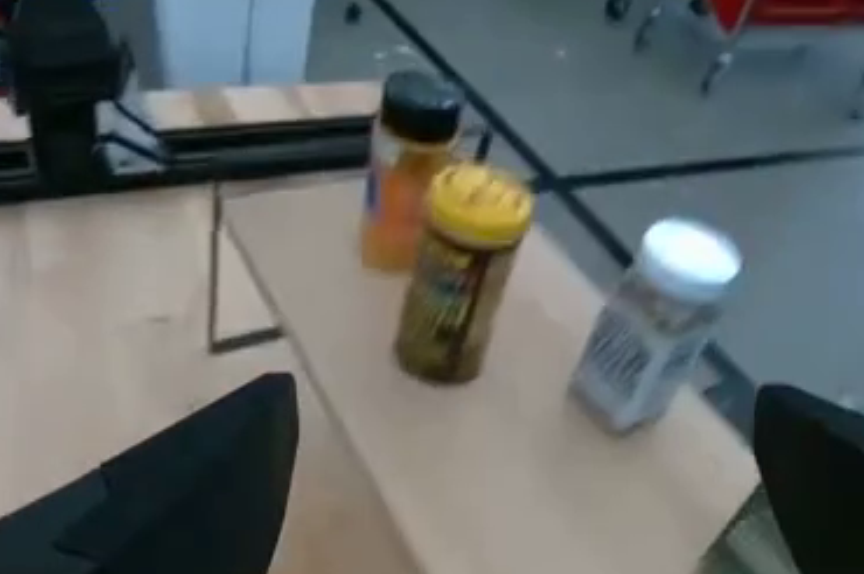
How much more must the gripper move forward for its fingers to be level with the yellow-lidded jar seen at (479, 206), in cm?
roughly 23.1 cm

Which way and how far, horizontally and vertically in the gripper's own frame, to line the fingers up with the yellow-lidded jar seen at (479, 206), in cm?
0.2 cm left, 3.0 cm down

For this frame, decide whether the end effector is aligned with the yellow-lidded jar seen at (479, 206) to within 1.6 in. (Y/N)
Y

